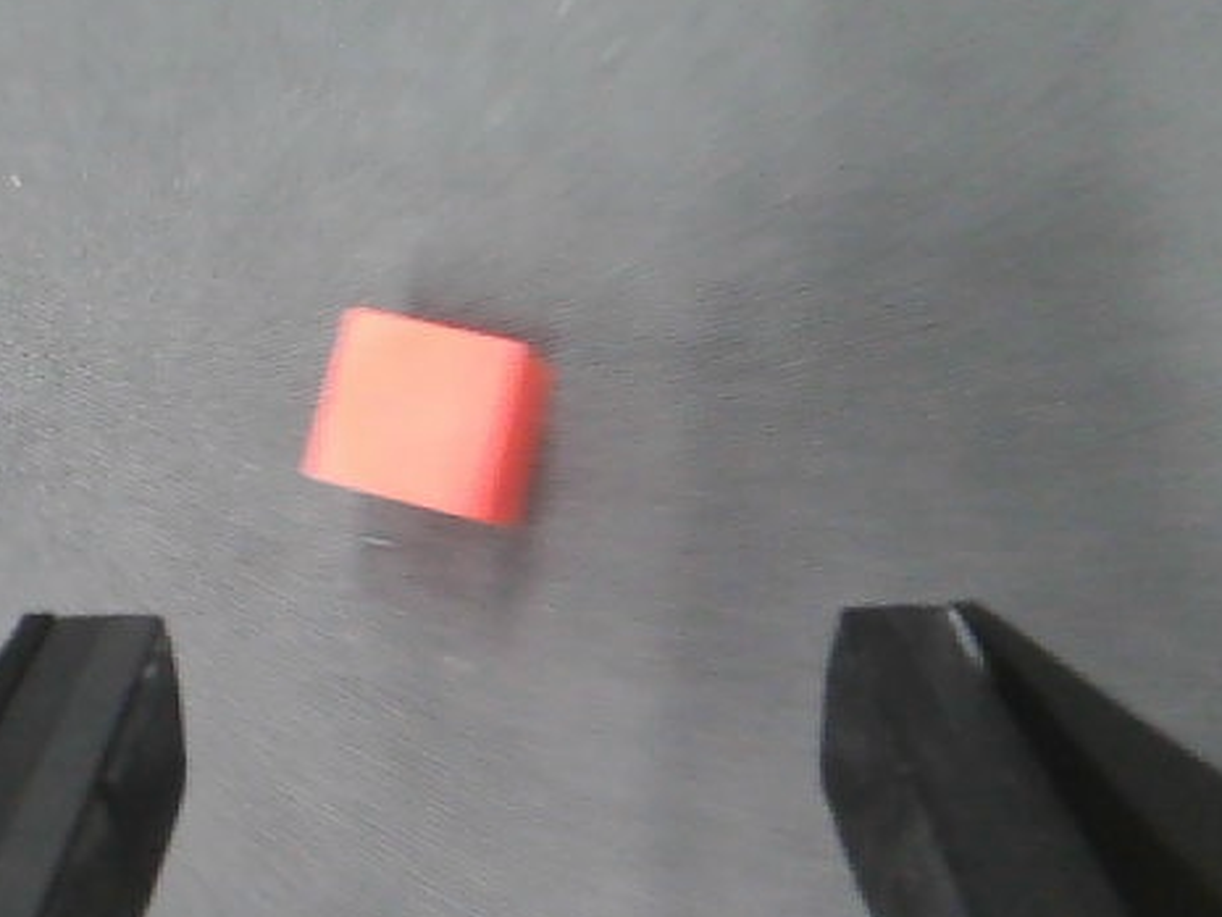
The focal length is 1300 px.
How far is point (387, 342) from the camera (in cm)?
25.9
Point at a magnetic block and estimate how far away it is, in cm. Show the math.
Pixel: (429, 411)
Endpoints: (409, 504), (453, 328)
Size in pixels = √((453 − 409)² + (504 − 328)²) = 181 px
True size ≈ 3.5 cm
Depth = focal length × true size / size in pixels = 1300 × 3.5 / 181 = 25.1 cm
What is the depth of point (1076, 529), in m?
0.257
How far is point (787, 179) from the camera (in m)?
0.283
